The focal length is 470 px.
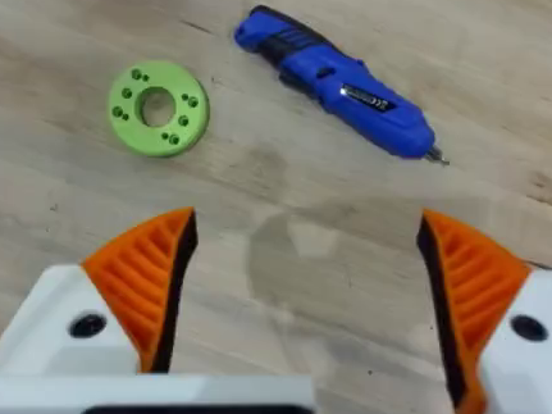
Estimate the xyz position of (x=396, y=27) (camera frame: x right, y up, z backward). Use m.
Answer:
(0.116, 0.172, -0.441)

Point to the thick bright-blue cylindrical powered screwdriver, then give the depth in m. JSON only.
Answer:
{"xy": [337, 82], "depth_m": 0.402}

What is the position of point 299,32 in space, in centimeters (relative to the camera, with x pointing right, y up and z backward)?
(2.1, 15.5, -41.1)

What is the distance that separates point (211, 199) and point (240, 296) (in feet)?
0.312

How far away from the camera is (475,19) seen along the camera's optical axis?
1.439 ft

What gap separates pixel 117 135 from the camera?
17.55 inches

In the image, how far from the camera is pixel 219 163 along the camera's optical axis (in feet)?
1.458

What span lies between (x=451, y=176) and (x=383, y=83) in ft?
0.364

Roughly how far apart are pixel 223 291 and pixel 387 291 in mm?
154

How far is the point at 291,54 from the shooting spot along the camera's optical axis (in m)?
0.408

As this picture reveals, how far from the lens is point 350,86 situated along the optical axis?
40.1cm

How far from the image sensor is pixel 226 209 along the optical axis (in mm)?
444

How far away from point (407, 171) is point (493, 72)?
12.7 centimetres

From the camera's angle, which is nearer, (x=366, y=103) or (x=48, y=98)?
(x=366, y=103)

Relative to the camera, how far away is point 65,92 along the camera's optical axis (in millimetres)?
449

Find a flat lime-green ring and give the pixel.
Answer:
(158,107)

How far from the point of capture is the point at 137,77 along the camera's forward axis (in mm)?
438

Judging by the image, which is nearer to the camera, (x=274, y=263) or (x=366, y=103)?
(x=366, y=103)
